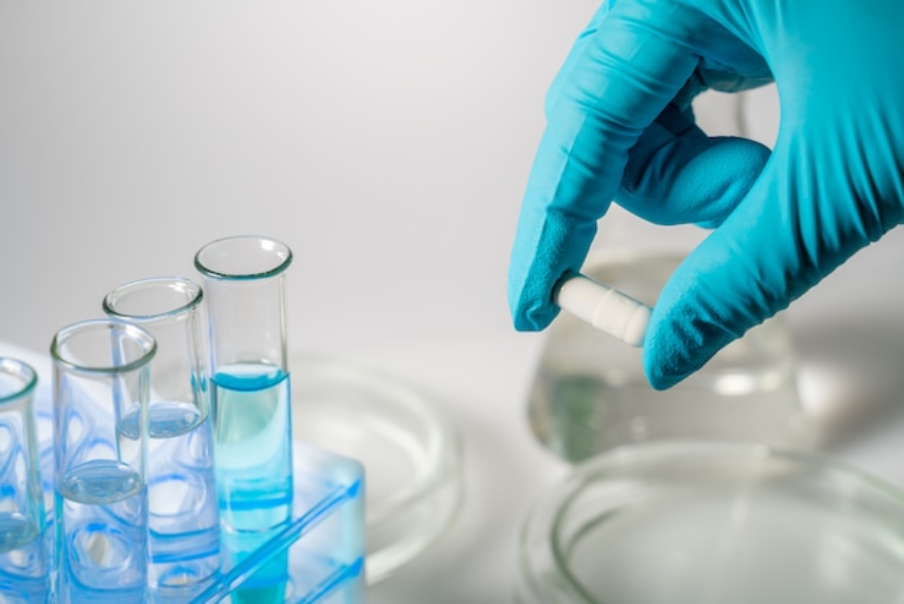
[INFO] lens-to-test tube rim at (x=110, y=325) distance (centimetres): 35.1
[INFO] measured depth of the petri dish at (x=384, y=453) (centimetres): 50.2
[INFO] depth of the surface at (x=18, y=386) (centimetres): 34.0
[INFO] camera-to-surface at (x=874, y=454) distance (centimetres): 50.4
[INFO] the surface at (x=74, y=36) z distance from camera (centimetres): 60.2
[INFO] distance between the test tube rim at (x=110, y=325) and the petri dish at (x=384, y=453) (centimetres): 15.9
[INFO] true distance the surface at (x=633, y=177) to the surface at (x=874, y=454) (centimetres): 15.0
